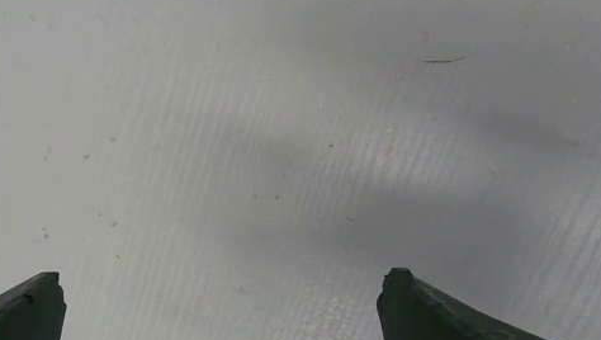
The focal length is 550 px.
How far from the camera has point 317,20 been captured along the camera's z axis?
223mm

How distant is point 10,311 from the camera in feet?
0.337

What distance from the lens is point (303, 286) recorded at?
0.224 meters

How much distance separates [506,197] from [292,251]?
82 millimetres

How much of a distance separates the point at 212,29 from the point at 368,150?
0.084 meters

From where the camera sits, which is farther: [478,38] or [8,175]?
[8,175]

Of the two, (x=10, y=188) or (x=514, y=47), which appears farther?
(x=10, y=188)

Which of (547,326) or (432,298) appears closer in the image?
(432,298)

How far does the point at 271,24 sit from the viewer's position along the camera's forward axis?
228 millimetres

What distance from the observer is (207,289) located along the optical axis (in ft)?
0.775

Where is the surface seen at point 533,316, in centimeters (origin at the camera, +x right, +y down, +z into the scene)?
(8.1, 5.2, 20.1)

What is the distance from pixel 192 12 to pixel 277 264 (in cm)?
11.4

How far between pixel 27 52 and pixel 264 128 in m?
0.133

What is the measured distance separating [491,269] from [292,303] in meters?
0.077

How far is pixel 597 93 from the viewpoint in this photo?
0.644ft

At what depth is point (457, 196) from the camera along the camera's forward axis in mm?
208

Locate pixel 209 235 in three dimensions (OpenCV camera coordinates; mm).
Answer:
(-40, 29, 236)

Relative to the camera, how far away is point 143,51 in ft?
0.803

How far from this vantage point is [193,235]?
0.781ft

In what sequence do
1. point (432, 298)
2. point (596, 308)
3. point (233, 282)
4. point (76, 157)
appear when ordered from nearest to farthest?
point (432, 298), point (596, 308), point (233, 282), point (76, 157)

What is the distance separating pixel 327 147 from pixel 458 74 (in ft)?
0.176

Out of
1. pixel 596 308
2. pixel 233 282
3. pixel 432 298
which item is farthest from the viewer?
pixel 233 282

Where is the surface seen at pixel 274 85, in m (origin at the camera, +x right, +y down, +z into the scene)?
(-0.011, -0.034, 0.227)
